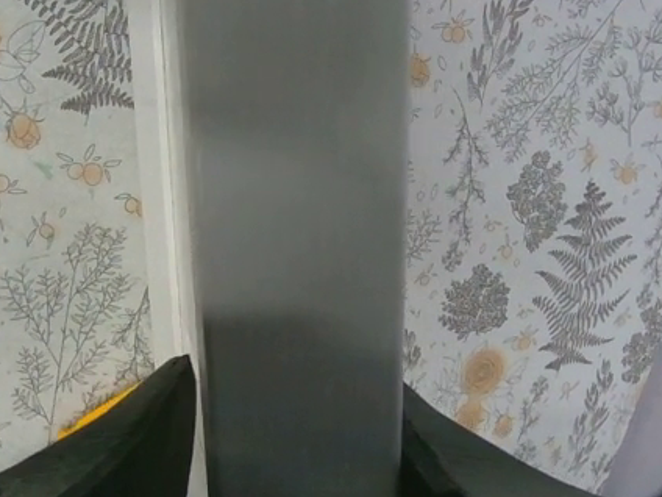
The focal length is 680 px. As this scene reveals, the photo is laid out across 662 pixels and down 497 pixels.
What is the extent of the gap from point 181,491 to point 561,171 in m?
0.470

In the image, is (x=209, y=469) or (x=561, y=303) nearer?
(x=209, y=469)

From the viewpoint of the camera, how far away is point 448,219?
49.8cm

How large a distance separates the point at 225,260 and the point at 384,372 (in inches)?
1.03

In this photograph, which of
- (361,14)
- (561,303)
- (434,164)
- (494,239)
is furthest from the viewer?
(561,303)

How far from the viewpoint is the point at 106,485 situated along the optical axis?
0.077m

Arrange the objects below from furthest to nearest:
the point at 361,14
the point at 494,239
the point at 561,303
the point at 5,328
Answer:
1. the point at 561,303
2. the point at 494,239
3. the point at 5,328
4. the point at 361,14

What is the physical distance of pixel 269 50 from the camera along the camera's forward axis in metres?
0.077

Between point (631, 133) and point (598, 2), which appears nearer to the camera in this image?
point (598, 2)

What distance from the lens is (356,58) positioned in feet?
0.260

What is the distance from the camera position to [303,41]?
78 mm

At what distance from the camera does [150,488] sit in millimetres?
92

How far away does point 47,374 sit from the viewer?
15.86 inches

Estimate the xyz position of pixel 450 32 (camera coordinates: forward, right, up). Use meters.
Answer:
(0.467, 0.078, 0.144)

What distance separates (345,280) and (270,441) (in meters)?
0.024

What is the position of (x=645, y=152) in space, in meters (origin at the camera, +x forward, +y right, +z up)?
(0.561, 0.248, 0.075)

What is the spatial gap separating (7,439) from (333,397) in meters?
0.385

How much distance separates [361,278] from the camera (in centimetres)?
8.6

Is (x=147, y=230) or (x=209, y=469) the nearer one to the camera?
(x=209, y=469)

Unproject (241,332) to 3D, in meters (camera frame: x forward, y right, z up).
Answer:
(0.085, -0.012, -0.011)

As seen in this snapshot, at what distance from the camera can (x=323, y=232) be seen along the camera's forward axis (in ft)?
0.274

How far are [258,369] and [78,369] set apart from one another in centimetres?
36.2
